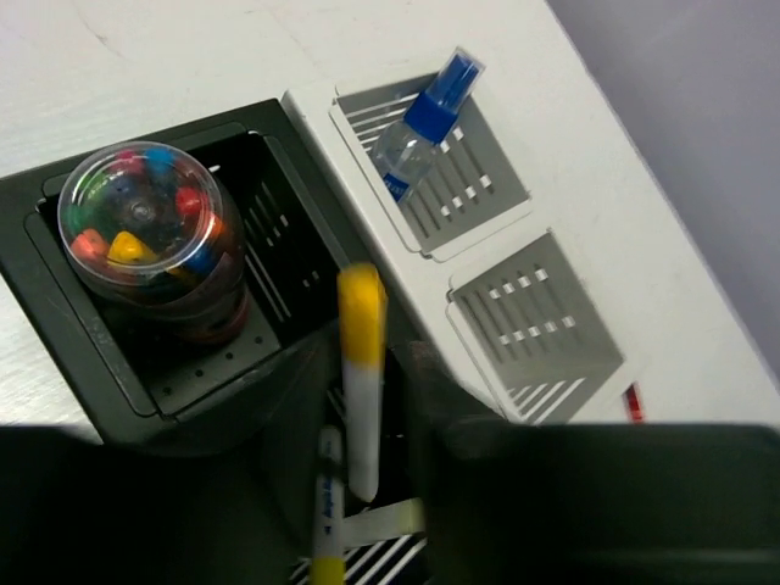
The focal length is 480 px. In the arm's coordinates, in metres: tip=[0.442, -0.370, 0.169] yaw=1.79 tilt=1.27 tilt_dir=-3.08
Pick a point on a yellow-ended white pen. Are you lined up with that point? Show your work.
Yellow-ended white pen: at (367, 386)
Spot straight below the gripper: (256, 404)
Offset right in the image ~ -0.006 m (measured parallel to the ground, though from here the point appears right of the landing spot)
Offset up in the image ~ -0.014 m (measured parallel to the ground, though from here the point appears above the landing spot)
Image right, in the arm's axes = (cos(yaw), sin(yaw)) = (cos(1.79), sin(1.79)) = (-0.217, 0.976)
Image up, in the arm's axes = (-sin(yaw), cos(yaw)) = (-0.976, -0.217)
Move = offset right * image right + offset up * image up = -0.006 * (-0.217, 0.976) + (-0.014) * (-0.976, -0.217) = (0.015, -0.003) m
Target = tip + move = (0.442, -0.370) + (0.015, -0.003) = (0.457, -0.373) m
Distance to move = sqrt(0.015**2 + (-0.003)**2) = 0.015 m
Lined up (within 0.02 m)? 0.015 < 0.02, so yes
